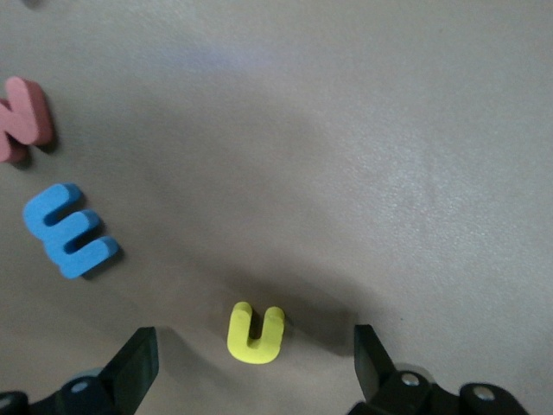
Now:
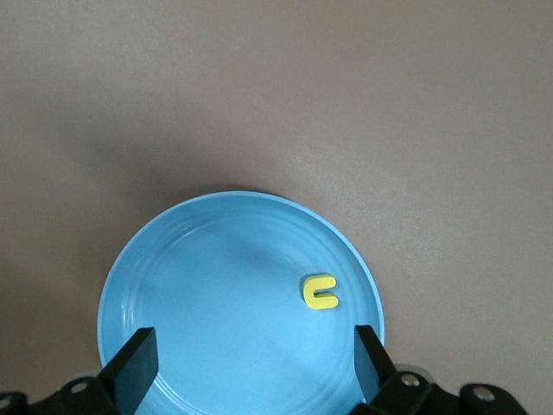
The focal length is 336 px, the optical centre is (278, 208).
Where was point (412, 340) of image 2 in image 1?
out of view
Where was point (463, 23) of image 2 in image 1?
out of view
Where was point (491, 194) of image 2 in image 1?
out of view
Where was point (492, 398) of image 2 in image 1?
on the gripper
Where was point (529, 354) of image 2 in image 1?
out of view
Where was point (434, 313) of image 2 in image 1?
out of view
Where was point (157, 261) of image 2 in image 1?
out of view
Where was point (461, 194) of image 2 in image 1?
out of view
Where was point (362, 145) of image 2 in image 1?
out of view
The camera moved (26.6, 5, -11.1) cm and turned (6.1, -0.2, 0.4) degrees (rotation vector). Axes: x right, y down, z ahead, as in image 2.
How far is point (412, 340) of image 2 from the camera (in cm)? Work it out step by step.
In image 1: out of view, so can't triangulate
Depth: about 25.0 cm
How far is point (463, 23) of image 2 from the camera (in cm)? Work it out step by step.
In image 1: out of view, so can't triangulate
Depth: about 23.7 cm
